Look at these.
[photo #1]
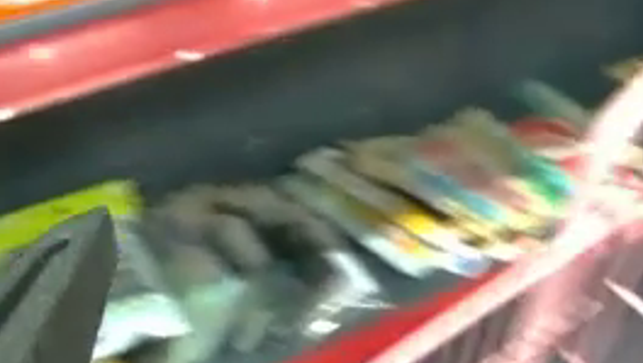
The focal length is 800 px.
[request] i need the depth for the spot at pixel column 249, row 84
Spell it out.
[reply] One thousand twelve millimetres.
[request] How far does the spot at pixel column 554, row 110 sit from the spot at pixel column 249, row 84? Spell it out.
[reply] Four hundred fifty millimetres.
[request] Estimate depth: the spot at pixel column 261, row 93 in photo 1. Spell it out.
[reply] One thousand twenty-five millimetres.
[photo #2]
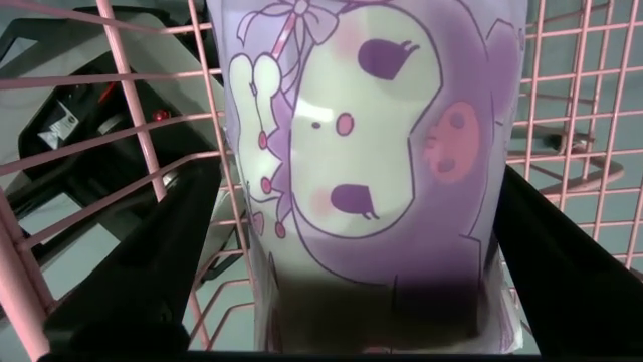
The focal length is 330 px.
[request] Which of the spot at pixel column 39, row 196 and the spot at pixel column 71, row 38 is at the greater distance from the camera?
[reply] The spot at pixel column 39, row 196.
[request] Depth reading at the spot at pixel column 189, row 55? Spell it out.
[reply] Five hundred fifty-three millimetres.
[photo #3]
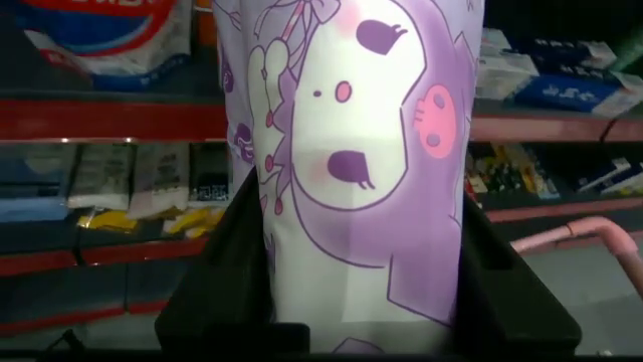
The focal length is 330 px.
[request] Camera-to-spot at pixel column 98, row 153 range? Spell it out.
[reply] Six hundred ninety-one millimetres.
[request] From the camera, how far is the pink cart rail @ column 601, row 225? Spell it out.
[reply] Four hundred ninety-eight millimetres.
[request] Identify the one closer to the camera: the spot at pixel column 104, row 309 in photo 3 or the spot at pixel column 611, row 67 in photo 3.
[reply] The spot at pixel column 611, row 67 in photo 3.
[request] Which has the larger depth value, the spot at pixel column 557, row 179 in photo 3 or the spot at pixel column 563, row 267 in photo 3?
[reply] The spot at pixel column 563, row 267 in photo 3.
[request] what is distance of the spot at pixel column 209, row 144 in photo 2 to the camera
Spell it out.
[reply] Five hundred ninety-nine millimetres.
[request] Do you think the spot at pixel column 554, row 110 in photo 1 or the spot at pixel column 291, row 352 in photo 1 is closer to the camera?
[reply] The spot at pixel column 291, row 352 in photo 1.
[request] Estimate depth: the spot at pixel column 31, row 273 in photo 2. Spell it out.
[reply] Ninety-one millimetres.
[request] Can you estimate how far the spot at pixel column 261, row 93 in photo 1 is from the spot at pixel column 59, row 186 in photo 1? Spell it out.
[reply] Two hundred sixty-five millimetres.
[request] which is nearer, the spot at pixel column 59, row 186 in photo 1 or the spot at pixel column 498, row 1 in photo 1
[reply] The spot at pixel column 59, row 186 in photo 1.
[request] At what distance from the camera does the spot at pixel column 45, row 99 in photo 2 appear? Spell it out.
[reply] Six hundred ten millimetres.
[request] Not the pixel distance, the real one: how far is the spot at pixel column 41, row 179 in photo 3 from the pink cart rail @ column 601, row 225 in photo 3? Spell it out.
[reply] Nine hundred fifty-two millimetres.
